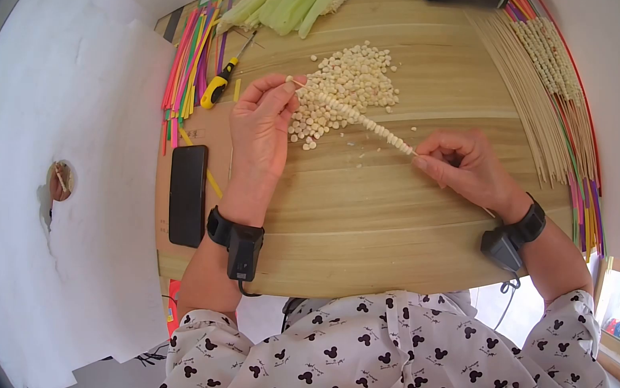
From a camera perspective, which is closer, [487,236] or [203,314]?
[487,236]

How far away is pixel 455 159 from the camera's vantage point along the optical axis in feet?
0.809

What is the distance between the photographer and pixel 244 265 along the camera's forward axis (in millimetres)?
246

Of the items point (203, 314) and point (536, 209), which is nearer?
point (536, 209)

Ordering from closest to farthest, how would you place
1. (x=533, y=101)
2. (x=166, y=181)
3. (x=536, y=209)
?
(x=536, y=209) → (x=533, y=101) → (x=166, y=181)

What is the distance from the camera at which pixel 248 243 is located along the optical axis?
230mm

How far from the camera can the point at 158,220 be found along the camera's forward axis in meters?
0.374

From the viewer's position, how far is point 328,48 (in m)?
0.321

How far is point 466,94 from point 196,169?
0.422 metres

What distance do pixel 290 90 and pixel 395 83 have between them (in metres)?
0.152

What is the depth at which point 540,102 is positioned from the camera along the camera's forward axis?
227 millimetres

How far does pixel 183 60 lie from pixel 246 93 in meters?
0.241

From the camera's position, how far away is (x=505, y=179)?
20.9 cm

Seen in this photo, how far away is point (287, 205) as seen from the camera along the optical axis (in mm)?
328

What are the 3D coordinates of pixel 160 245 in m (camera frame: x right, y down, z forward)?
(-0.273, 0.096, 0.377)

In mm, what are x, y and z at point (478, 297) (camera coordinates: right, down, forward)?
(771, 491, 855)

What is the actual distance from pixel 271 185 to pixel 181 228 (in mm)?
198

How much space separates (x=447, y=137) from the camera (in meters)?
0.213

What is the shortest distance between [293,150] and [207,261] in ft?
0.607

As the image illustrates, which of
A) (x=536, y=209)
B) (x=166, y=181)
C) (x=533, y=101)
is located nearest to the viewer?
(x=536, y=209)

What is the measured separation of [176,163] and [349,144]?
11.14 inches

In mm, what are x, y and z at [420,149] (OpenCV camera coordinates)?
(120, -48, 243)

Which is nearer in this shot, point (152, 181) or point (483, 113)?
point (483, 113)
